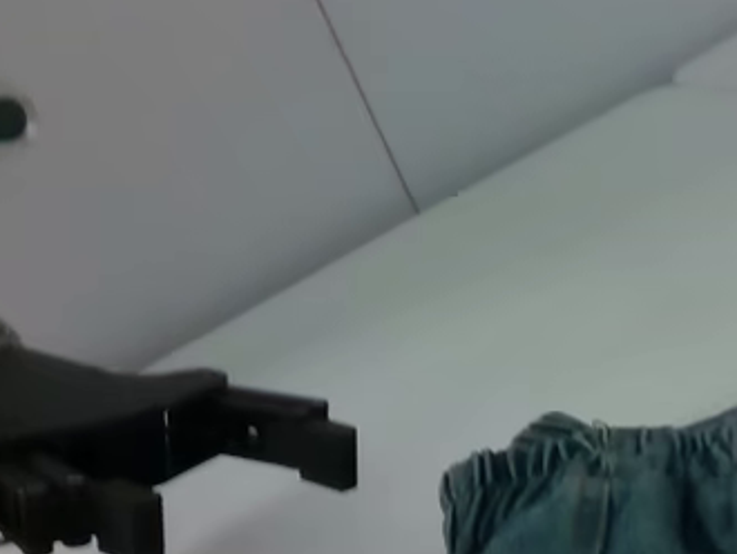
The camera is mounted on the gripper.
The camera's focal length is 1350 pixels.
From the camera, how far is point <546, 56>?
The depth is 917 mm.
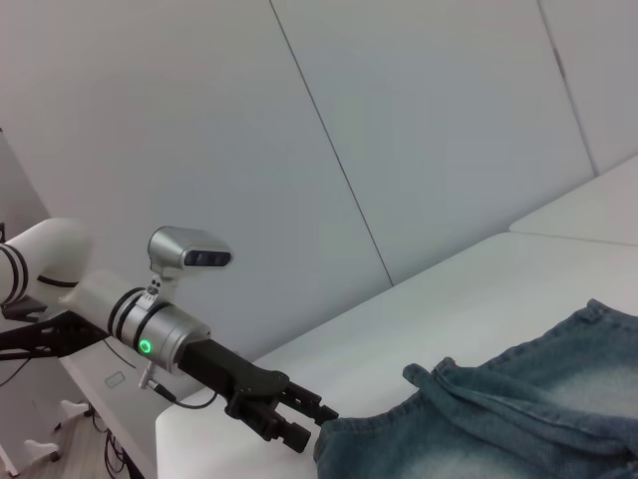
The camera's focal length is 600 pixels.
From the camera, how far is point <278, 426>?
The depth is 531 mm.
